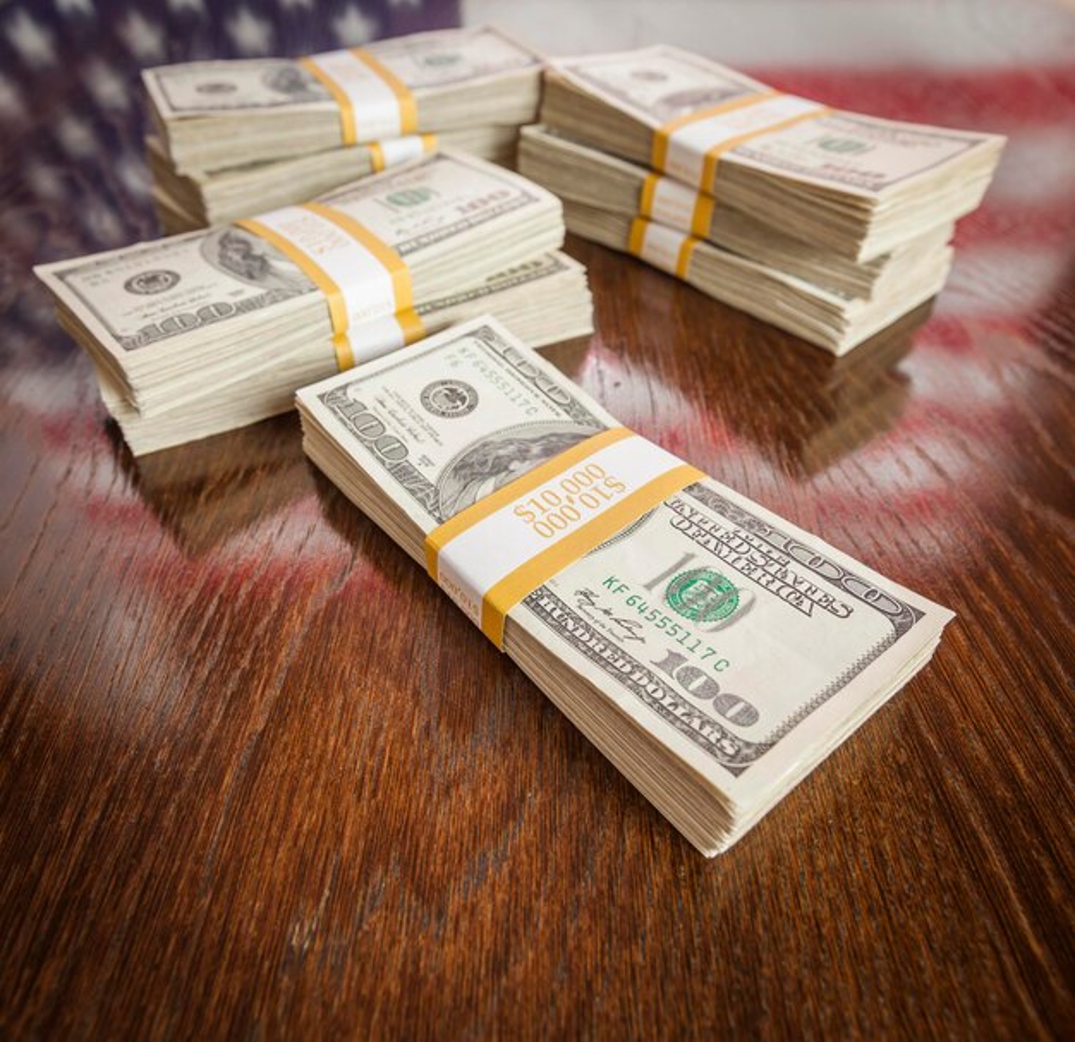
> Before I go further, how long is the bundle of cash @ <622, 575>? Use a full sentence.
At its longest, the bundle of cash @ <622, 575> measures roughly 14.4 centimetres.
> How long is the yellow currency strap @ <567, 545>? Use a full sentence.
End to end, the yellow currency strap @ <567, 545> spans about 6.6 centimetres.
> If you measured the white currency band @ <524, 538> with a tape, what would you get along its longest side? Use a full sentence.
The longest side of the white currency band @ <524, 538> is approximately 6.1 centimetres.
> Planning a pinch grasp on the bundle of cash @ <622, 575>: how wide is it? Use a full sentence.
A grasp on the bundle of cash @ <622, 575> requires a jaw opening of about 6.1 centimetres.
